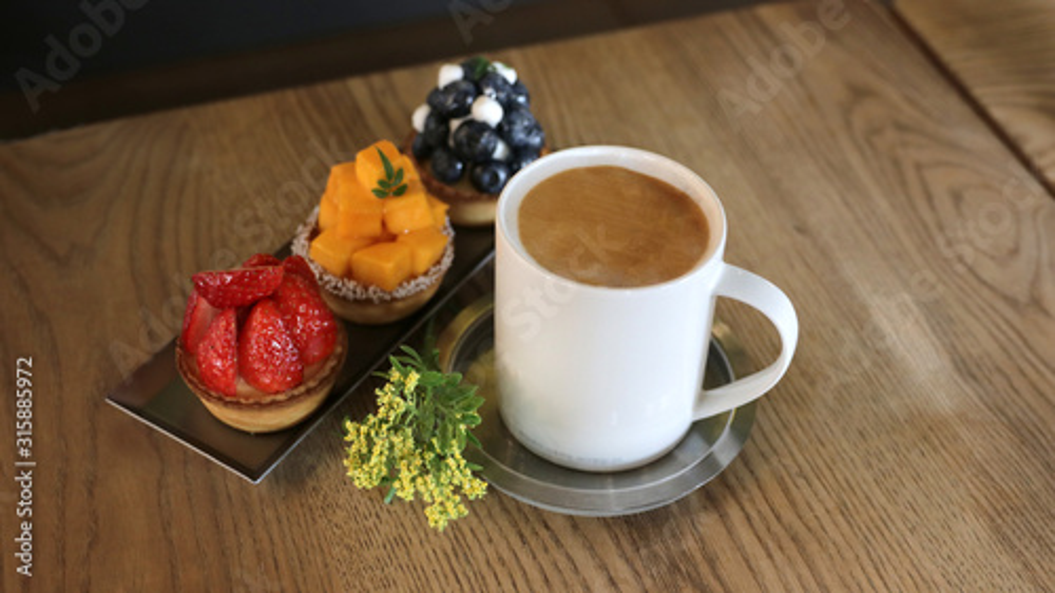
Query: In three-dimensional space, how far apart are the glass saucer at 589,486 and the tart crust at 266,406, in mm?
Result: The distance from the glass saucer at 589,486 to the tart crust at 266,406 is 131 millimeters.
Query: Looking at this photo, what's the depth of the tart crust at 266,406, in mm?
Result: The tart crust at 266,406 appears at a camera distance of 604 millimeters.
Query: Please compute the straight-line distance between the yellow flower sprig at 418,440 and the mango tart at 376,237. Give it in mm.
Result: As the crow flies, the yellow flower sprig at 418,440 to the mango tart at 376,237 is 110 millimeters.
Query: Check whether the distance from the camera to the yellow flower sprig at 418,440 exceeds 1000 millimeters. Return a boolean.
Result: False
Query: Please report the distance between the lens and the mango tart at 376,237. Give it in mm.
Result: The mango tart at 376,237 has a depth from the camera of 665 millimeters.
